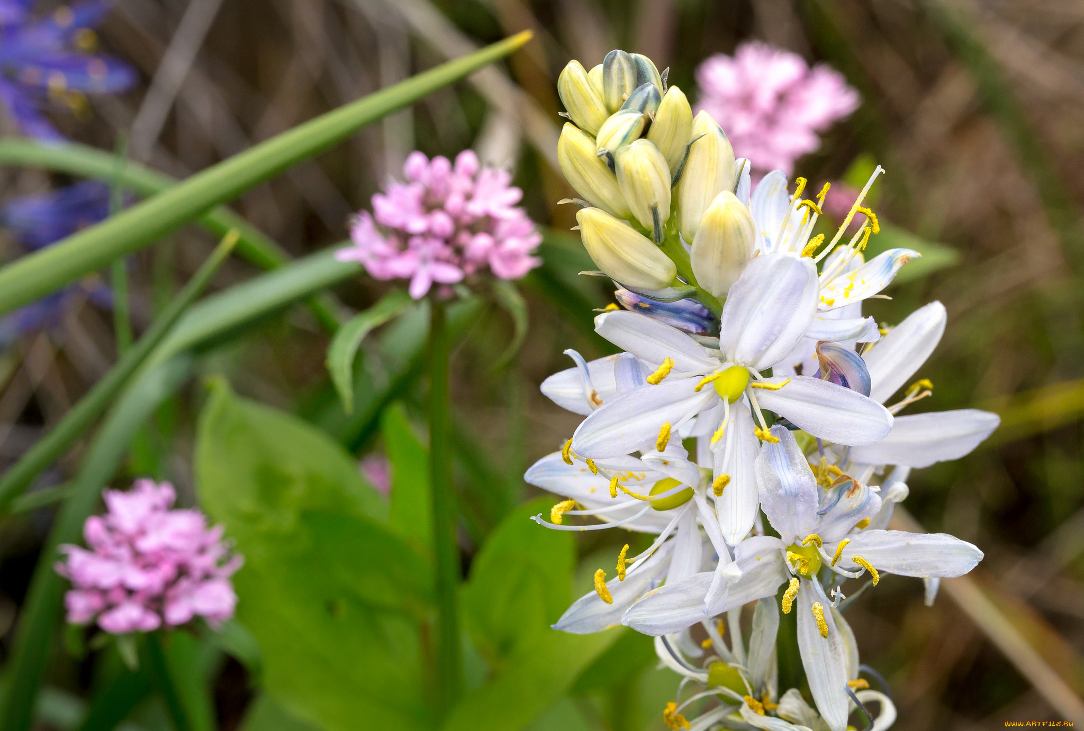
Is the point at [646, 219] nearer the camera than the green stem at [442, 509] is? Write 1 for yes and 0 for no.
1
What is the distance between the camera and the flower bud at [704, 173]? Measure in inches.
About 5.3 in
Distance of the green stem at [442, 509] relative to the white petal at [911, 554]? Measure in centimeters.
About 6.9 cm
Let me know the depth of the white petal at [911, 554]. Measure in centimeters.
About 13.2 cm
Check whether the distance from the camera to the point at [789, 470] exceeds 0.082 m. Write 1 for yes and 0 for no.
1
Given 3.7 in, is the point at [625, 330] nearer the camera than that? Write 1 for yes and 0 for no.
0
